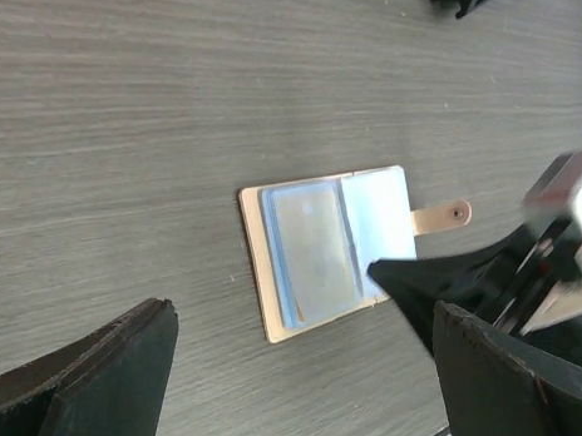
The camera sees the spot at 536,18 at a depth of 59 cm.
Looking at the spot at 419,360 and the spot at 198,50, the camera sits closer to the spot at 198,50.
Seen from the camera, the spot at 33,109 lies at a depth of 26 cm.
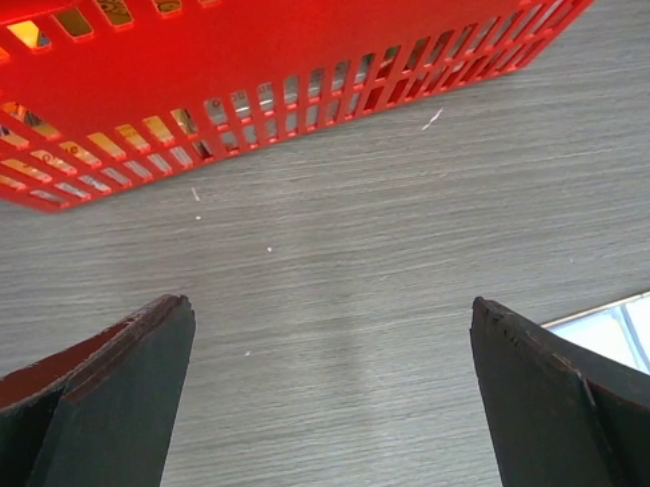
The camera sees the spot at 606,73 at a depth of 41 cm.
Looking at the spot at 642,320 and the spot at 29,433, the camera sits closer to the spot at 29,433.
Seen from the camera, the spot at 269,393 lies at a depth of 34 cm.
